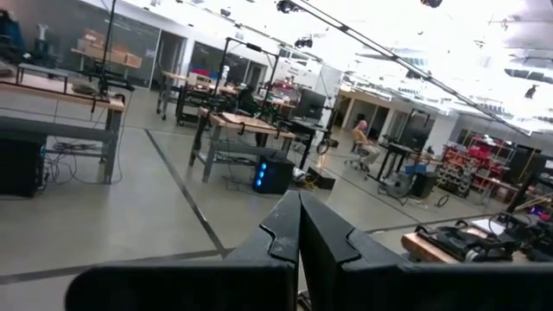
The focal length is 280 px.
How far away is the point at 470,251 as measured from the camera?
1.32 metres

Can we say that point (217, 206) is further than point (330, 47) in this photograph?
No

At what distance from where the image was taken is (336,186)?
4556 millimetres

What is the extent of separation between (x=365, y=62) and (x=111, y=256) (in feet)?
15.46

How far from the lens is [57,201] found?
7.636ft

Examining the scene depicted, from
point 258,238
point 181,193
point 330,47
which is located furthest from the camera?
point 330,47

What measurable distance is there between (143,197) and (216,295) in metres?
3.05

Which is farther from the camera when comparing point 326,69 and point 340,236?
point 326,69

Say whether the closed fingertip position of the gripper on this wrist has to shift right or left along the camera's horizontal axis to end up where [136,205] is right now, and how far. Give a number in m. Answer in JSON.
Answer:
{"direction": "left", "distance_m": 1.329}

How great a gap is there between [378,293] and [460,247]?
185.3 centimetres

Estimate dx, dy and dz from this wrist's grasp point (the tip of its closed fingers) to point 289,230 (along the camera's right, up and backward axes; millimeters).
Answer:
(-7, 0, 37)

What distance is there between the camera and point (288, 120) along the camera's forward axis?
3875mm

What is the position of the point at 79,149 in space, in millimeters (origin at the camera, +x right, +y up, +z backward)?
(-2148, 97, -2998)

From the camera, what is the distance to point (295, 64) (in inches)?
193.37

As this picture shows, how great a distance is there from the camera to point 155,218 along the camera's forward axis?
97.25 inches

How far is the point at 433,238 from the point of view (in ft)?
5.28

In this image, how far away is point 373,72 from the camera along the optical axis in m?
5.00

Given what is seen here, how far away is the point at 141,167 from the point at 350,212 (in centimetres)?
271.8

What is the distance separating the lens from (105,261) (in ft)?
6.13

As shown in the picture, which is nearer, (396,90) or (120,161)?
(120,161)

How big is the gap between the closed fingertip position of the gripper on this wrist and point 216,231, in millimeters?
2587

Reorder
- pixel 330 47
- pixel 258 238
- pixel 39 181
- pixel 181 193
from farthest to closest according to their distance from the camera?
pixel 330 47, pixel 181 193, pixel 39 181, pixel 258 238

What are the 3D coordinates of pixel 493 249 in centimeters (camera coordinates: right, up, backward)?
(102.9, -43.6, -132.0)

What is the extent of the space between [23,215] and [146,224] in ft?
2.79

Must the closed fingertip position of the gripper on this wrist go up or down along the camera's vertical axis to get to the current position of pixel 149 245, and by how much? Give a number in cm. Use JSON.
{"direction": "down", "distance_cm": 65.3}

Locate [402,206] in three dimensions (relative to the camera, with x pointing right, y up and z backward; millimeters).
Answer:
(2003, -777, -4506)

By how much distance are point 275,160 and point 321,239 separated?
3518 millimetres
